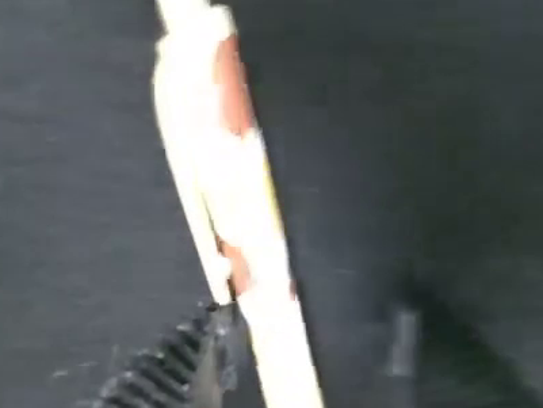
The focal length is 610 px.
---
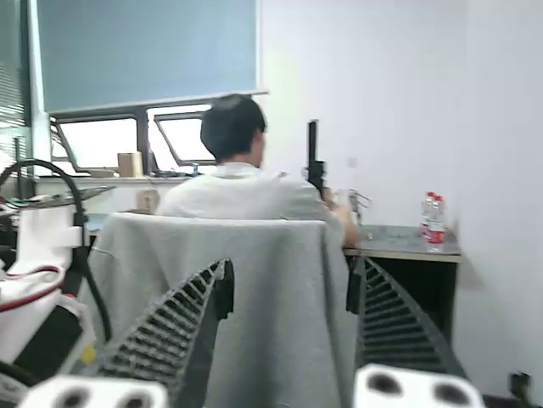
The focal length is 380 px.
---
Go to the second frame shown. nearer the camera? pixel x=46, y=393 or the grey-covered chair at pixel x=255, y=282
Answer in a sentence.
Between pixel x=46, y=393 and the grey-covered chair at pixel x=255, y=282, the one that comes first in depth is pixel x=46, y=393.
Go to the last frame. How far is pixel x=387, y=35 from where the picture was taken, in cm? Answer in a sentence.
In camera coordinates, pixel x=387, y=35 has a depth of 187.9 centimeters.
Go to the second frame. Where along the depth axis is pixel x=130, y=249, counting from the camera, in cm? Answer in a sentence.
The distance from the camera to pixel x=130, y=249 is 73.1 centimeters.
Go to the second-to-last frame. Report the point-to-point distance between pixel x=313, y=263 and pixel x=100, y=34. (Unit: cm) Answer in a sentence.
distance from pixel x=313, y=263 to pixel x=100, y=34 is roughly 4.9 centimeters
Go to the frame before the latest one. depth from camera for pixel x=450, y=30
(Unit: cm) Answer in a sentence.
The distance from the camera to pixel x=450, y=30 is 8.8 centimeters.
